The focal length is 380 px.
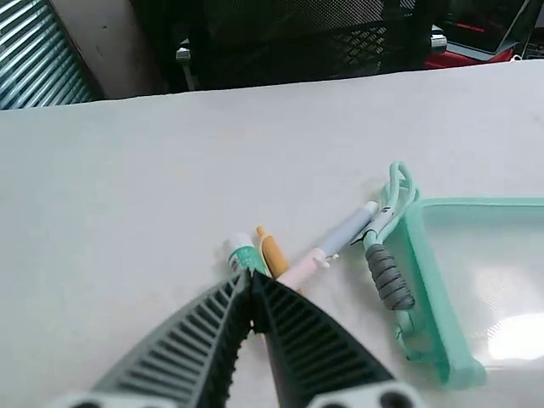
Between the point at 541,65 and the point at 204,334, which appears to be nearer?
the point at 204,334

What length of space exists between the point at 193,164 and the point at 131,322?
15.6 centimetres

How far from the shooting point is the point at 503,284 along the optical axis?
0.229 metres

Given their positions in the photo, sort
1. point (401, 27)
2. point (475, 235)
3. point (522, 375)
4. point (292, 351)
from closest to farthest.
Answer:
point (292, 351)
point (522, 375)
point (475, 235)
point (401, 27)

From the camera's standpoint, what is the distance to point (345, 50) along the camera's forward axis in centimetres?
73.6

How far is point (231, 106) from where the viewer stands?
16.42 inches

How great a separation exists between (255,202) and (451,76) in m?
0.282

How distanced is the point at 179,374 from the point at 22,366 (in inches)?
7.32

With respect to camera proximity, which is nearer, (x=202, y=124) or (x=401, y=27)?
(x=202, y=124)

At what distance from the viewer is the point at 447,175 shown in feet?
1.005

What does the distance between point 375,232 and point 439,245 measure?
5.3 centimetres

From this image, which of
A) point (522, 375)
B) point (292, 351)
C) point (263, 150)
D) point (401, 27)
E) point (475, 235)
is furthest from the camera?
point (401, 27)

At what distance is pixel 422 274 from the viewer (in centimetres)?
20.9

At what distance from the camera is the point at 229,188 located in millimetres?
316

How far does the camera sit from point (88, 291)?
9.87 inches

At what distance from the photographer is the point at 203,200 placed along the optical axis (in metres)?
0.307

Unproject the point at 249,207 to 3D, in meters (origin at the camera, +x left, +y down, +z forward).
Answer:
(0.018, 0.002, 0.296)

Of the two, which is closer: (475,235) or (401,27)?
(475,235)

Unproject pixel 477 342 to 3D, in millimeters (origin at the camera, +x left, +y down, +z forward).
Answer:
(-108, 73, 204)

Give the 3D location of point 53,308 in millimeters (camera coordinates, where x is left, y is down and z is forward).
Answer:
(138, 66, 243)

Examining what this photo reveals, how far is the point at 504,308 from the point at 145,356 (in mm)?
206

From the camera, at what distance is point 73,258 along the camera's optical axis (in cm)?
27.2

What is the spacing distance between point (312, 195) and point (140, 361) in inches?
8.95
